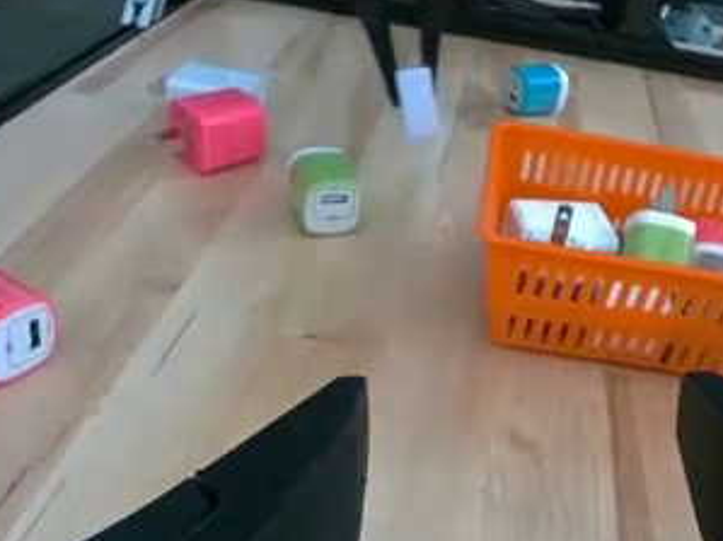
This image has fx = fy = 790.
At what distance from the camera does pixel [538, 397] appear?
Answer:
11.8 in from the camera.
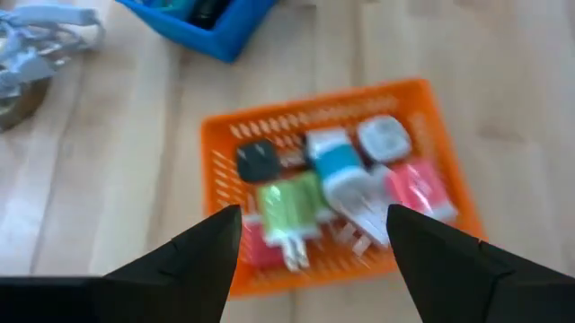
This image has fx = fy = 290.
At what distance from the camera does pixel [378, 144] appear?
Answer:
7.7 in from the camera.
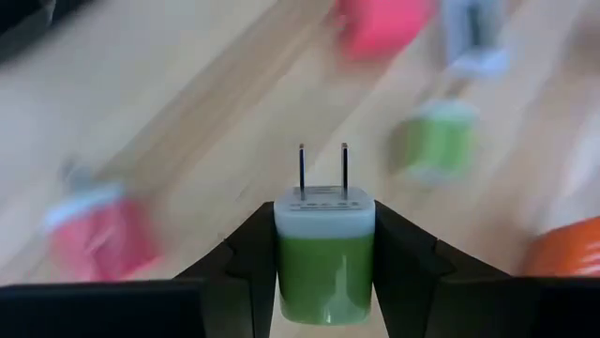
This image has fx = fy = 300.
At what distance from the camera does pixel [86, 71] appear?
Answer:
5.8 in from the camera.
